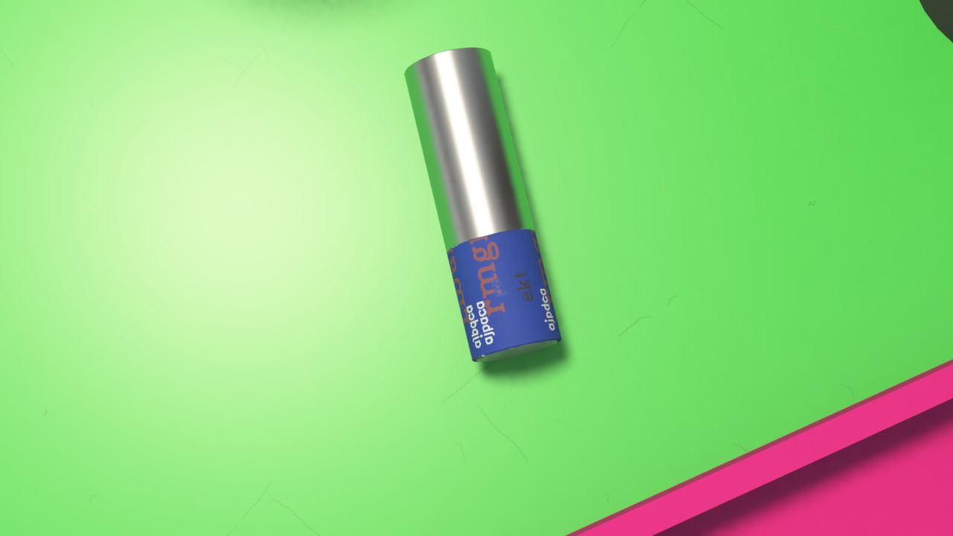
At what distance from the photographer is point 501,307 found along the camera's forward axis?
13.03 inches

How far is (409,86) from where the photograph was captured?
346 millimetres

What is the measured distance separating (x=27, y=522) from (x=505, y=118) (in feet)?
0.474

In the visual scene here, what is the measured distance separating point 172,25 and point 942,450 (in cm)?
20.9

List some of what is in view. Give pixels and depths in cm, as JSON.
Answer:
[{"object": "battery", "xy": [482, 205], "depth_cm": 33.5}]

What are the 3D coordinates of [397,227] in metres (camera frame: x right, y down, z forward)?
(-0.019, -0.010, 0.355)

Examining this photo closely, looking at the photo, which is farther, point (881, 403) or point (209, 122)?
point (209, 122)

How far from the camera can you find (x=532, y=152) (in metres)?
0.358

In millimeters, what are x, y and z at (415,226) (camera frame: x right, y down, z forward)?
(-14, -10, 355)

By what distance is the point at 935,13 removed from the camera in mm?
360

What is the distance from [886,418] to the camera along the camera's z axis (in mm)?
324

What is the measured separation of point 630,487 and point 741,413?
0.102ft

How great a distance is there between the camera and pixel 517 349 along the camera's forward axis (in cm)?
33.5

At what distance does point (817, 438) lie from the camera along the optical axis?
1.060 ft

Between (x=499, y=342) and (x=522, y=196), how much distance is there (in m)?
0.035

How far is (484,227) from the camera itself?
0.334 meters

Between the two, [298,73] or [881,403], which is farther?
[298,73]
